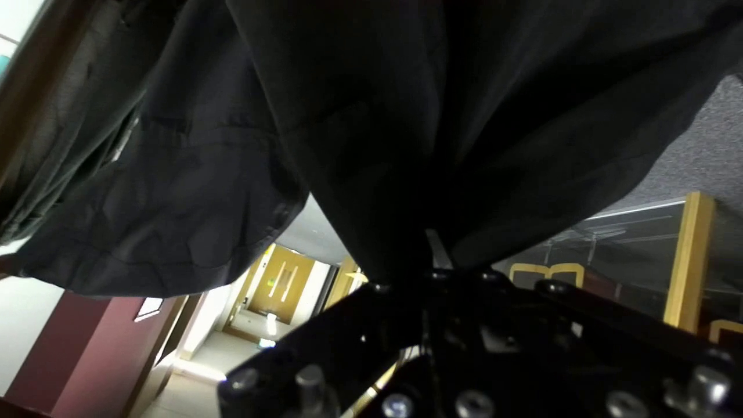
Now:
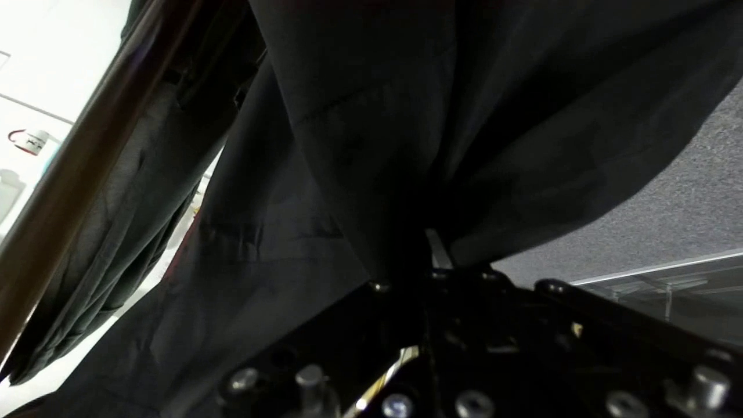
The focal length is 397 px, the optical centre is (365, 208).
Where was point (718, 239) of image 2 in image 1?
[638, 193]
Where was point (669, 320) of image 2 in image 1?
[592, 265]
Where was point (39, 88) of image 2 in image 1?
out of view
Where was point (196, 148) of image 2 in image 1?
[141, 63]
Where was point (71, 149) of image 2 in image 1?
[25, 51]
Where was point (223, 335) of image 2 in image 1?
[160, 198]
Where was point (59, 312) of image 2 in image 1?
[21, 195]
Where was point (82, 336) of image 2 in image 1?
[42, 219]
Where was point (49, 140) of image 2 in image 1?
out of view
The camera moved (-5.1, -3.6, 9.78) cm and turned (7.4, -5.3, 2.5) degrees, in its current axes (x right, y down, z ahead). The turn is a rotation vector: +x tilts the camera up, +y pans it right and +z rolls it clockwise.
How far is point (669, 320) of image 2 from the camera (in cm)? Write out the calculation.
Match in image 1: (592, 265)
Lens distortion: small
Without the rotation = (592, 265) rotated by (-7.4, 5.3, -2.5) degrees = (654, 312)
Disparity in x = 654 - 669 = -15 px
Pixels from centre = 654 - 365 = 289 px
Depth = (focal length × move right - pixels from centre × move ahead) / disparity = (397 × (-5.1) - 289 × 9.78) / (-15) = (-2024.7 - 2826.42) / (-15) = -4851.12 / (-15) = 323.4 cm
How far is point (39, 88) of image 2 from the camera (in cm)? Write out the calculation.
Match in image 1: out of view, so can't triangulate
Depth ≈ 178.8 cm
